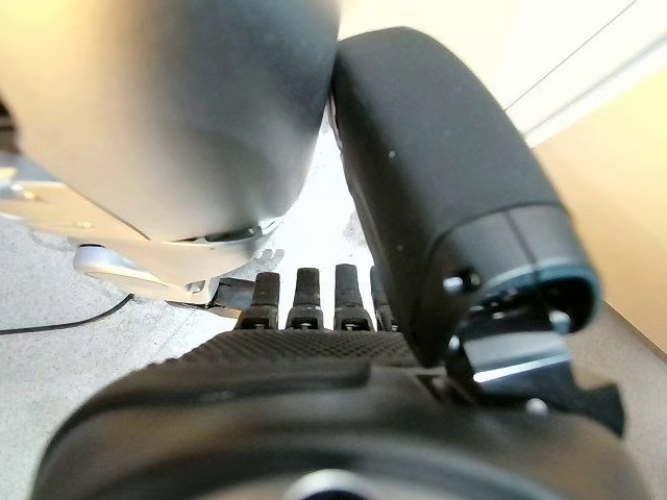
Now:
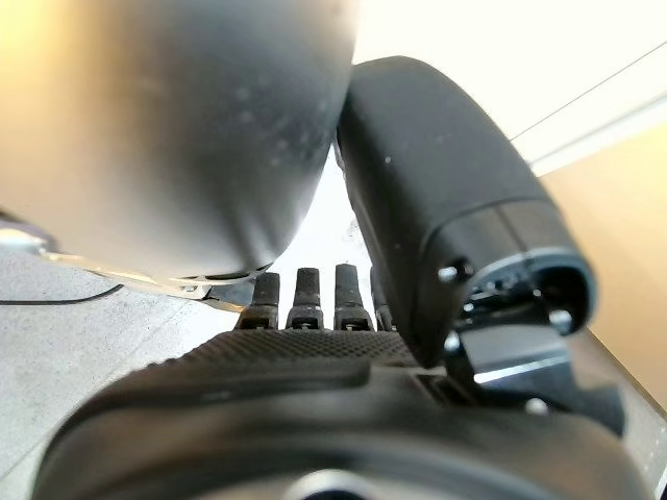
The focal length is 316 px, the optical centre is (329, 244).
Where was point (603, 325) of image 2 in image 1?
[616, 293]
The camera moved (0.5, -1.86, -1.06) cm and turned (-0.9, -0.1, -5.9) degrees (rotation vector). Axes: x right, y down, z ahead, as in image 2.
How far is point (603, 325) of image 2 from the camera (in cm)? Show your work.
Same point in image 1: (616, 293)
Lens distortion: small
Corrected for the turn = (616, 293) rotated by (0.9, 0.1, 5.9) degrees = (610, 317)
Parallax in y = 317 - 325 = -8 px, too small to triangulate
Depth by eye ≈ 63.8 cm
